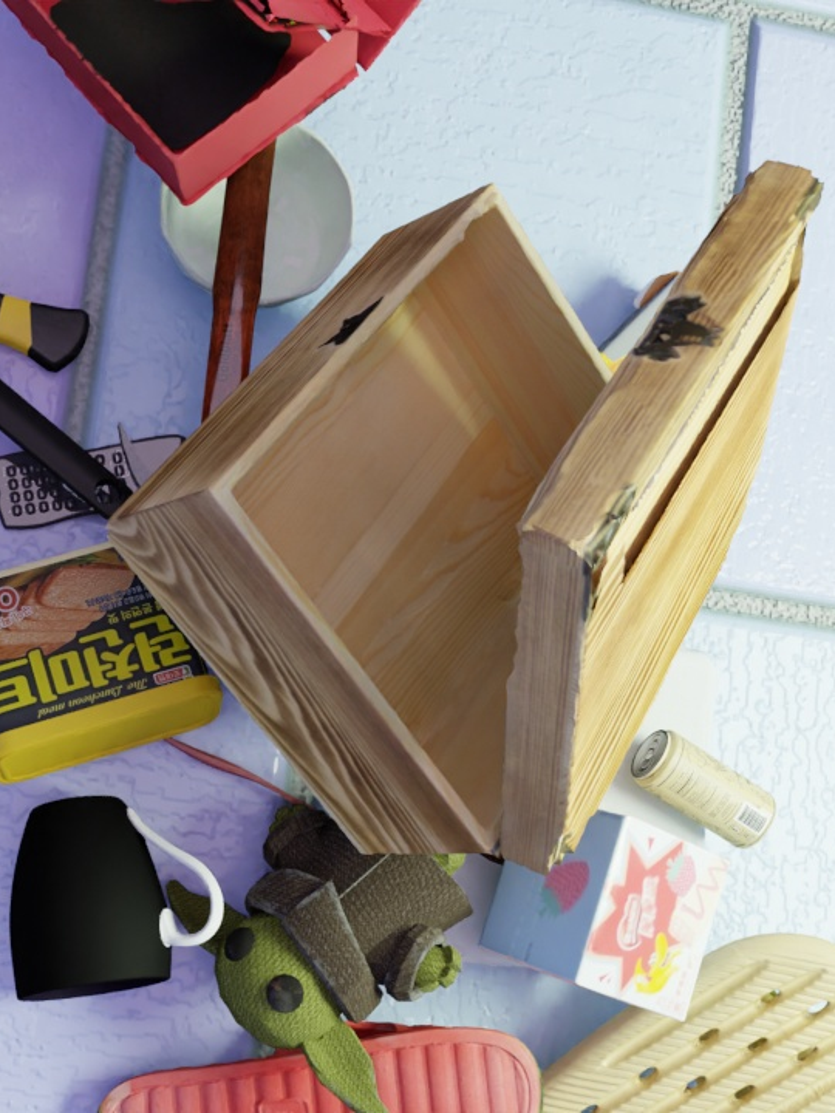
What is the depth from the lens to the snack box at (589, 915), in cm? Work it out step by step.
Opposite edges: (500, 871), (709, 936)
True span parallel to the image plane ≈ 12.0 cm
Span in pixels = √((709 - 500)² + (936 - 871)²) = 219 px
Focal length ≈ 1420 px
Distance = focal length × true span / span in pixels = 1420 × 12.0 / 219 = 77.8 cm
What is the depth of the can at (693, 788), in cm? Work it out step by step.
Opposite edges: (637, 746), (768, 830)
True span parallel to the image plane ≈ 9.2 cm
Span in pixels = √((768 - 637)² + (830 - 746)²) = 156 px
Distance = focal length × true span / span in pixels = 1420 × 9.2 / 156 = 83.7 cm
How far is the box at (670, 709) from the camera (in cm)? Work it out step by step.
Opposite edges: (450, 939), (717, 674)
True span parallel to the image plane ≈ 22.6 cm
Span in pixels = √((717 - 450)² + (939 - 674)²) = 376 px
Distance = focal length × true span / span in pixels = 1420 × 22.6 / 376 = 85.4 cm
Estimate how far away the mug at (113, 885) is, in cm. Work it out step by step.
Opposite edges: (10, 900), (222, 900)
True span parallel to the image plane ≈ 11.5 cm
Span in pixels = 222 - 10 = 212 px
Distance = focal length × true span / span in pixels = 1420 × 11.5 / 212 = 77.0 cm
